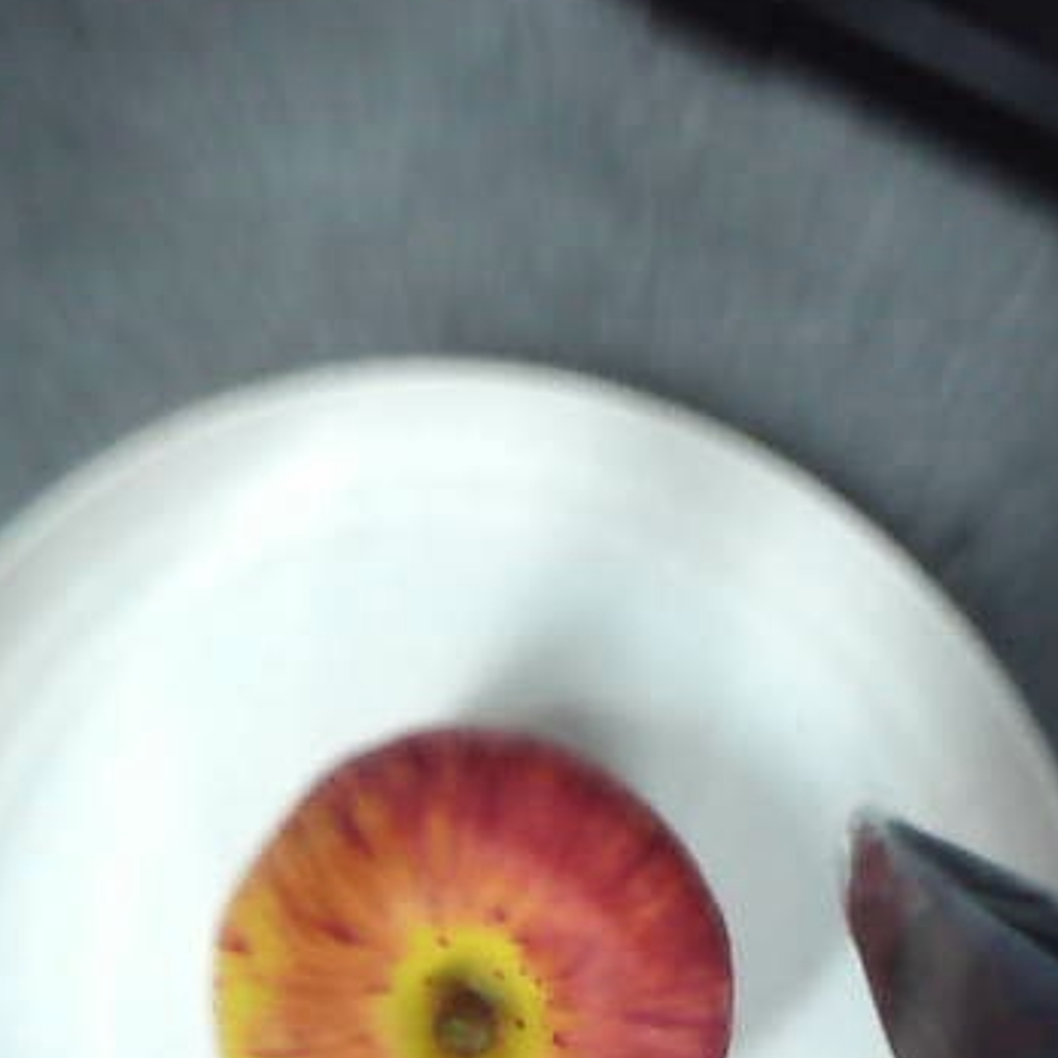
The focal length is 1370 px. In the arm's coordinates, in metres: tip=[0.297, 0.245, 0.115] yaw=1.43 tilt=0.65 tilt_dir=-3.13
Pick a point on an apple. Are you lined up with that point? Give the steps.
Apple: pixel (475, 950)
Where the gripper would land if lowered straight down: (412, 874)
Error right in the picture ~ 0.007 m
Error up in the picture ~ -0.009 m
Picture right, in the arm's axes = (cos(yaw), sin(yaw)) = (cos(1.43), sin(1.43)) = (0.140, 0.990)
Picture up, in the arm's axes = (-sin(yaw), cos(yaw)) = (-0.990, 0.140)
Move = error right * picture right + error up * picture up = 0.007 * (0.140, 0.990) + (-0.009) * (-0.990, 0.140) = (0.010, 0.006) m
Target = tip + move = (0.297, 0.245) + (0.010, 0.006) = (0.307, 0.251) m
Distance to move = sqrt(0.010**2 + 0.006**2) = 0.012 m
Lined up (within 0.02 m)? 0.012 < 0.02, so yes
